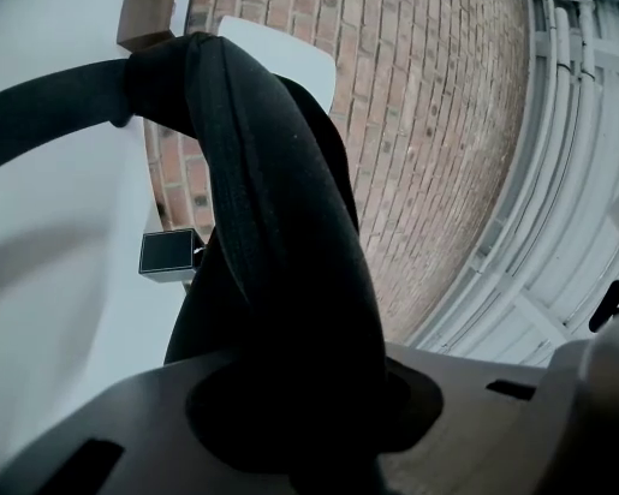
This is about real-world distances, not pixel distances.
Length of the straight line joining point (388,225) and point (458,321)?
I get 137.1cm.
Length of the straight line joining point (417,333) and point (414,96)?
I get 212.5cm.
Length of the straight line joining point (326,95) and point (153,249)?
I get 42.1cm.
